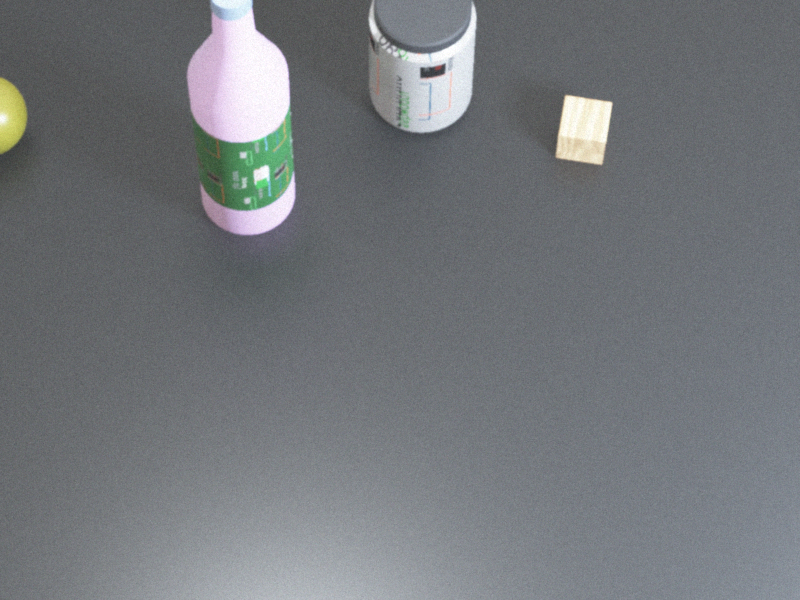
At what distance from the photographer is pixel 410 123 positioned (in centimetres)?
219.7

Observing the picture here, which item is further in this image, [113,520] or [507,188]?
[507,188]

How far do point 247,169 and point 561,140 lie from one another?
0.892 feet

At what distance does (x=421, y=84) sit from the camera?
214.0cm

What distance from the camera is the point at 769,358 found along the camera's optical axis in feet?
6.970

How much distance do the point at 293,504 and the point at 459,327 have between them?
0.200 m

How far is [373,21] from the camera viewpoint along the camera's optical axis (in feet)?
6.969

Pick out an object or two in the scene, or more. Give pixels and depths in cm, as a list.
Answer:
- bottle (241, 123): 201.2 cm

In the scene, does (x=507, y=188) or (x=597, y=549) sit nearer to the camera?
(x=597, y=549)

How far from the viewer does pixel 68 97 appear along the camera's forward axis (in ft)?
7.309

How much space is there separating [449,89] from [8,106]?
1.167 feet

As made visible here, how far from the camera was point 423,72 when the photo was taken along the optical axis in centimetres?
212.4

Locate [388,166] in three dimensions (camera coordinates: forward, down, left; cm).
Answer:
(220.0, -11.0, 0.9)

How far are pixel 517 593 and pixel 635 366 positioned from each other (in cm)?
21.4

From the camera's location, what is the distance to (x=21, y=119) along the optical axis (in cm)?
216.9

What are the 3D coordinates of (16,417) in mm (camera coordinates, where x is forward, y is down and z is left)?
(2097, 92, 301)

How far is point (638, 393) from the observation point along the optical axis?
211.0cm
